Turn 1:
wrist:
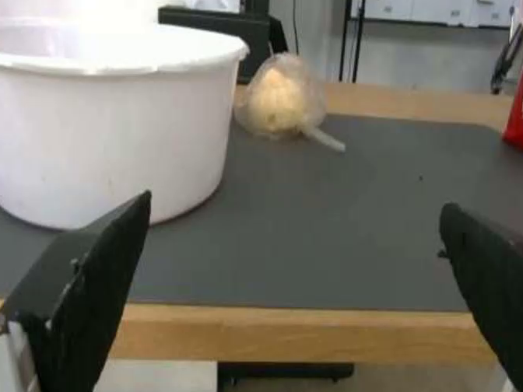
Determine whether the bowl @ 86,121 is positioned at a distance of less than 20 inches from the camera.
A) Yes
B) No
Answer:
A
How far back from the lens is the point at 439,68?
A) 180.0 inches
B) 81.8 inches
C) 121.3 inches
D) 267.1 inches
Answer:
C
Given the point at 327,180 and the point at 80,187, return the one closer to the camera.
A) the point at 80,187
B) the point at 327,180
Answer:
A
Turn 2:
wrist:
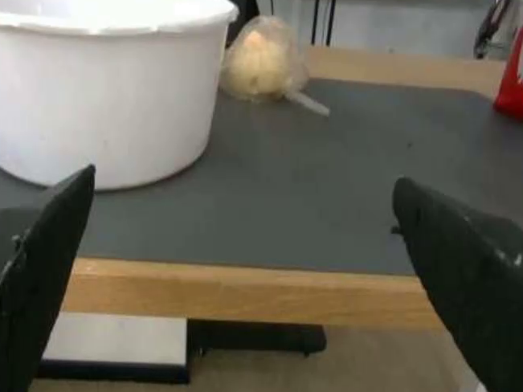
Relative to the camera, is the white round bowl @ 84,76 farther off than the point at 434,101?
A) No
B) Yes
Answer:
A
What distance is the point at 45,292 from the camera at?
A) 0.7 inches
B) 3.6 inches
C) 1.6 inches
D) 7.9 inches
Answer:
B
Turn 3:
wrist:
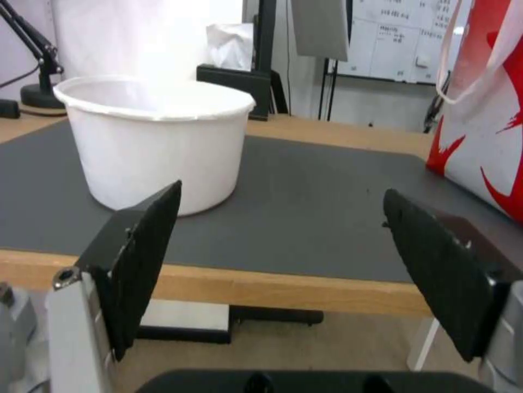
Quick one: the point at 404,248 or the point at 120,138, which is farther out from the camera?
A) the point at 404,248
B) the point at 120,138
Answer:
B
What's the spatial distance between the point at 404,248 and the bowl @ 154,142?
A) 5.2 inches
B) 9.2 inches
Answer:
B
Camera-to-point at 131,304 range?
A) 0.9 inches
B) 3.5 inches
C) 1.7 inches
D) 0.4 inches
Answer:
B
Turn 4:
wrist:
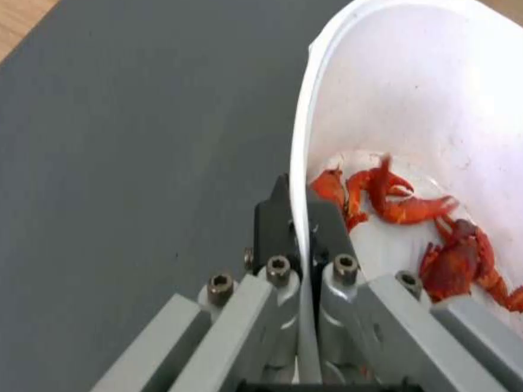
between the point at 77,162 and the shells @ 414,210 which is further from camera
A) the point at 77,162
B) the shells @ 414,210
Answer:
B
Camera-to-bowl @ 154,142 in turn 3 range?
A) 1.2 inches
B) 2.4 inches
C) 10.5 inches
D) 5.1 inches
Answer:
C
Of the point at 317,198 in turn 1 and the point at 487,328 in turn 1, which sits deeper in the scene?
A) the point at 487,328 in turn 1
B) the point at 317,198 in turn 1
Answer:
B
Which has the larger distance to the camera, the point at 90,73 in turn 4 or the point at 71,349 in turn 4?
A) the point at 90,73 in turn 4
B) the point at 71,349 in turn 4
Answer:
A
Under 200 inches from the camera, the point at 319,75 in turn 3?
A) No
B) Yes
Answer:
B
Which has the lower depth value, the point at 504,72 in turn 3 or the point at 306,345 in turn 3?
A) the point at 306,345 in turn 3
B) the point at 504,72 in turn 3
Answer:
B
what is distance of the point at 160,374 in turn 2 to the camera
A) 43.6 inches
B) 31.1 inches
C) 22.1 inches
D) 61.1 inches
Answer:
A
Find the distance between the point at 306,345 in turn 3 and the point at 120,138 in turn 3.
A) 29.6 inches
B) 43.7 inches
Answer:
B
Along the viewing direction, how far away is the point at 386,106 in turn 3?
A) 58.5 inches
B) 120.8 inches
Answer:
B
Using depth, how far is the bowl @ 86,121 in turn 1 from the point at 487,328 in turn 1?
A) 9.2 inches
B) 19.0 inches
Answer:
A
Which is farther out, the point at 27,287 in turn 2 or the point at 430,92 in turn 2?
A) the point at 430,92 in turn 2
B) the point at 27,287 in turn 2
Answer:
A
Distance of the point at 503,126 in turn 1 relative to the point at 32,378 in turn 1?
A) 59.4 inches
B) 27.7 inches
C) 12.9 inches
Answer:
B
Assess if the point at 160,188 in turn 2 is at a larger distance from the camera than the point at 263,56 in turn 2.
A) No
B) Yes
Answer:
A
